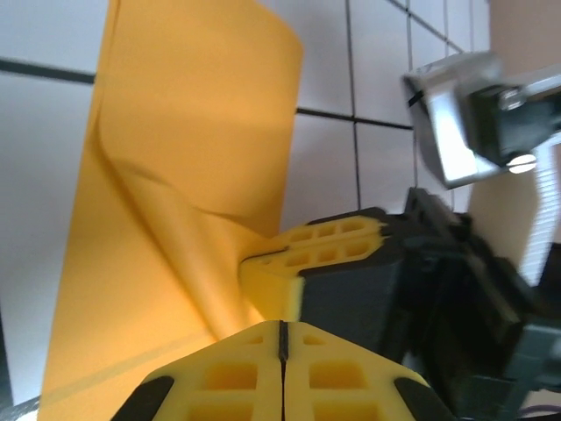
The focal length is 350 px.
**Question:** depth of the orange-yellow paper at x=180, y=193
Roughly is fine.
**Answer:** About 139 millimeters.

**Question:** need the TCP aimed at the orange-yellow paper at x=180, y=193, camera frame up or down?
**Answer:** Up.

**Question:** What side-to-side motion aligns the claw with the orange-yellow paper at x=180, y=193? Roughly is fine.
**Answer:** Left: 41 millimeters.

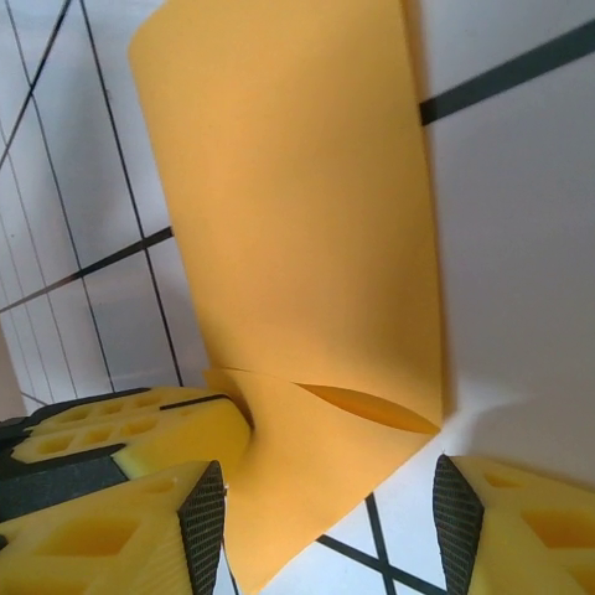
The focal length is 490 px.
**Question:** depth of the thin orange-yellow paper sheet at x=282, y=102
Roughly is fine.
**Answer:** About 108 millimeters.

**Question:** need the TCP aimed at the black grid at x=548, y=58, camera frame up or down?
**Answer:** Up.

**Question:** What side-to-side motion aligns the claw with the black grid at x=548, y=58? Roughly is fine.
**Answer:** Right: 30 millimeters.

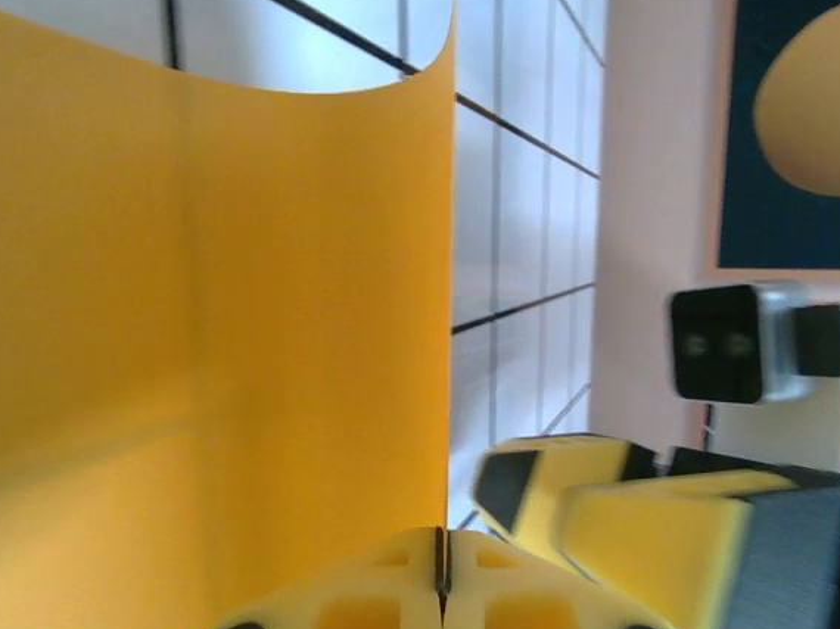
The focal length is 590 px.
**Question:** depth of the orange-yellow paper at x=210, y=262
Roughly is fine.
**Answer:** About 132 millimeters.

**Question:** need the TCP aimed at the orange-yellow paper at x=210, y=262, camera frame up or down?
**Answer:** Up.

**Question:** What side-to-side motion aligns the claw with the orange-yellow paper at x=210, y=262? Roughly is fine.
**Answer:** Left: 53 millimeters.

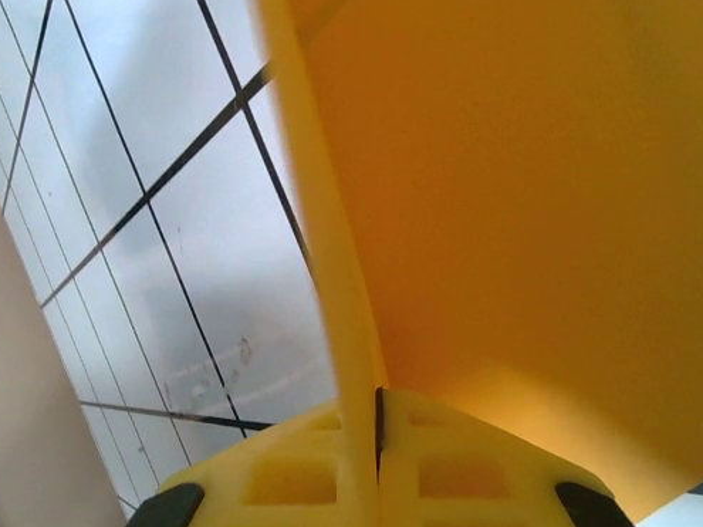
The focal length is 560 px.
**Question:** depth of the black grid at x=16, y=171
Roughly is fine.
**Answer:** About 433 millimeters.

**Question:** What side-to-side motion aligns the claw with the black grid at x=16, y=171? Roughly is fine.
**Answer:** Left: 274 millimeters.

